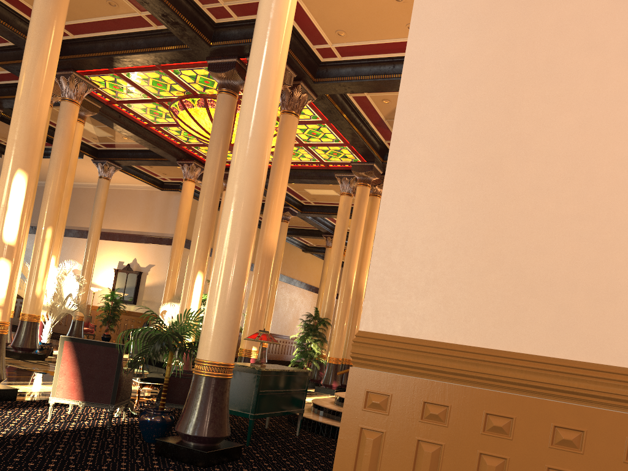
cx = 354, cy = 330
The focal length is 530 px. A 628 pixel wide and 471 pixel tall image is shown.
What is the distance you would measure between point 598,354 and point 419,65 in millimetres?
1822

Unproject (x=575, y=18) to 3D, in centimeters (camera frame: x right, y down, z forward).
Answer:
(107, -156, 265)

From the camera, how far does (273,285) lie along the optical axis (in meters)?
19.2

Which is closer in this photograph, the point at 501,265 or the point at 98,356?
the point at 501,265

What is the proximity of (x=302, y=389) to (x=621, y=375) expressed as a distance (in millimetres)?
4876

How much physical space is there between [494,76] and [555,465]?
198 centimetres

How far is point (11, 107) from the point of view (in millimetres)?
13408

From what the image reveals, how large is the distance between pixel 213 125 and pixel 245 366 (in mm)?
5513

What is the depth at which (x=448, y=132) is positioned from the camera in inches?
112

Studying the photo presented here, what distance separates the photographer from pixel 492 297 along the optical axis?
2.68 m

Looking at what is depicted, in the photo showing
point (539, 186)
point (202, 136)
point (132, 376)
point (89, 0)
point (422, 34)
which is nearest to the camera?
point (539, 186)

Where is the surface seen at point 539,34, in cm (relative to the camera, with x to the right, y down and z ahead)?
(91, -151, 271)

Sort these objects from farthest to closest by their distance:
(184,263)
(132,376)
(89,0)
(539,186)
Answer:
(184,263) > (89,0) > (132,376) > (539,186)

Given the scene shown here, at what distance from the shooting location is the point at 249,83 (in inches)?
197

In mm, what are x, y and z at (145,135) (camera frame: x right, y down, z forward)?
(-5731, -5221, 14300)

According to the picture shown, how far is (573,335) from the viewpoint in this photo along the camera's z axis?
252cm

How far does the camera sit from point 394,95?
10393 millimetres

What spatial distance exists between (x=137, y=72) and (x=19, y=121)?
218 inches

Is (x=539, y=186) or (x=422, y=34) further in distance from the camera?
(x=422, y=34)

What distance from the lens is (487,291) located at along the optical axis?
8.82 ft

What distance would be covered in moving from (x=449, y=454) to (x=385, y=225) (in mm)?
1265

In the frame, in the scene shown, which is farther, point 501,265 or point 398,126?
point 398,126

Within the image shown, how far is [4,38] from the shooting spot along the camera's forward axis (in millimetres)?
10443
